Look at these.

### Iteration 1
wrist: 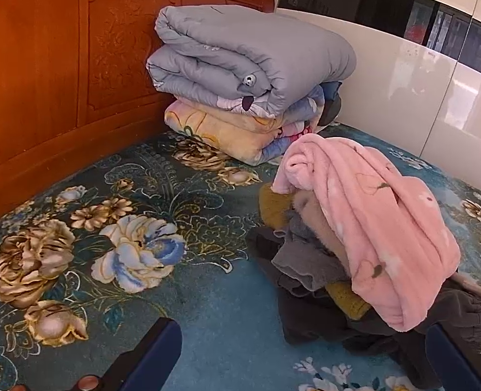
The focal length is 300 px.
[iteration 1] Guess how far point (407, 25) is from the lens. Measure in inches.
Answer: 47.4

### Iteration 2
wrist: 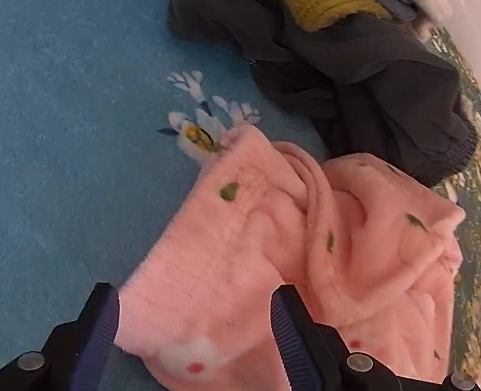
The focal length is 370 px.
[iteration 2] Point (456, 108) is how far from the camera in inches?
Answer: 12.2

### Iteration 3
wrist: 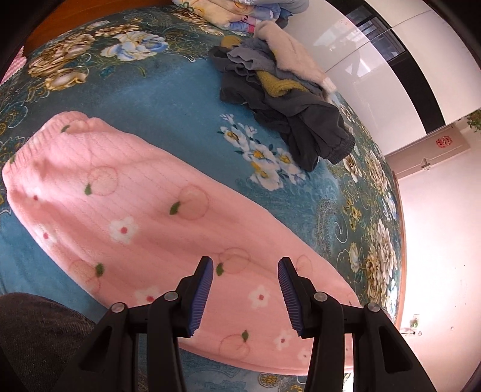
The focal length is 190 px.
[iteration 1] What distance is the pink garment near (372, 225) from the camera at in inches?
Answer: 12.0
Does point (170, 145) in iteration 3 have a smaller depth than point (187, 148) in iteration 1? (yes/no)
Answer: Yes
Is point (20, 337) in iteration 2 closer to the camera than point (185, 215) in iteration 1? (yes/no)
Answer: Yes
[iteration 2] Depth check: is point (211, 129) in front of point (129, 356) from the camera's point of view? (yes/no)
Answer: No
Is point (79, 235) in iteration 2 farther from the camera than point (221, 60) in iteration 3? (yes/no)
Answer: No
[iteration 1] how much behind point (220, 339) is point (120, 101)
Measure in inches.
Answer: 15.5
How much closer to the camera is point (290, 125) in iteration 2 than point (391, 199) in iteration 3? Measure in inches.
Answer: 22.6
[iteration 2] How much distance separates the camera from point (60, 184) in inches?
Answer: 7.9
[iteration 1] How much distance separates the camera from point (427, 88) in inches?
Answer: 50.4
